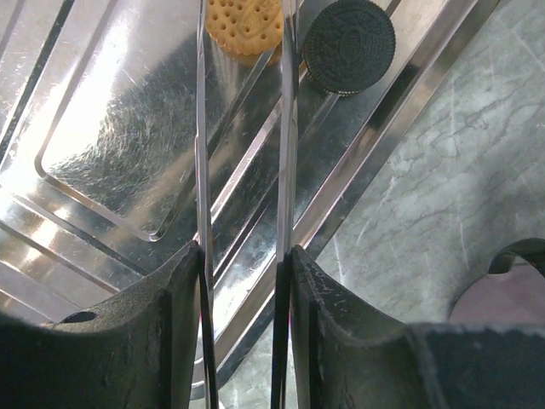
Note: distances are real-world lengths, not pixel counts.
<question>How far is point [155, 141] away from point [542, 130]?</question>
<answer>about 8.7 inches</answer>
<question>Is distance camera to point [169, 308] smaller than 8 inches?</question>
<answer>yep</answer>
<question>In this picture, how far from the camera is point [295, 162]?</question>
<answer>about 8.5 inches</answer>
